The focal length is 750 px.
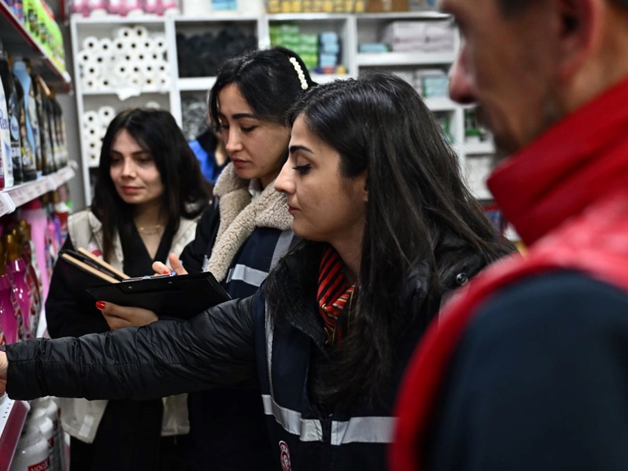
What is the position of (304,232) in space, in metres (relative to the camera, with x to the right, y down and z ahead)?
(-0.02, -0.01, 1.49)

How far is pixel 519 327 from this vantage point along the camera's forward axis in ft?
1.50

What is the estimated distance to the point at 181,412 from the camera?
2.62 metres

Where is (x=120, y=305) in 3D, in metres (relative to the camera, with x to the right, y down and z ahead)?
(-0.48, 0.17, 1.86)

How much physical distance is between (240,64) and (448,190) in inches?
36.8

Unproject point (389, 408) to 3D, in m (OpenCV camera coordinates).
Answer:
(0.13, 0.30, 1.31)

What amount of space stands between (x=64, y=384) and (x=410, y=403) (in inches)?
48.9

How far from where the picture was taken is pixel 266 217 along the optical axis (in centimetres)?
200

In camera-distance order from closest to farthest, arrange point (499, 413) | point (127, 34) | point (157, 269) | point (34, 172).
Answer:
1. point (499, 413)
2. point (157, 269)
3. point (34, 172)
4. point (127, 34)

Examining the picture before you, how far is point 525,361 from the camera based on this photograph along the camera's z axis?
458 millimetres

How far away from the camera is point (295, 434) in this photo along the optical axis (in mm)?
1380

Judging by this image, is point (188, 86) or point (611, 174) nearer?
point (611, 174)

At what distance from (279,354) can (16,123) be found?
3.70 ft

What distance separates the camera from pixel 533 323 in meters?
0.46

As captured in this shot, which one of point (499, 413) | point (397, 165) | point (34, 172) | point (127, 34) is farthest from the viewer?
point (127, 34)

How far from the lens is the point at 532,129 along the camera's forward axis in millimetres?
572

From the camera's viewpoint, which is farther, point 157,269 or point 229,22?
point 229,22

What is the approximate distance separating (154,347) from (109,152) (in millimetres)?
1445

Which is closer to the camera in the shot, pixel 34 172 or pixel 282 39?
pixel 34 172

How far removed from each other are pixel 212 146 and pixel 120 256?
2.10 meters

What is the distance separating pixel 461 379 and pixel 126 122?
259cm

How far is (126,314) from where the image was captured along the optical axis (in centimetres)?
185

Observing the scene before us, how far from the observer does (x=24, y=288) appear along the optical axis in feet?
7.21
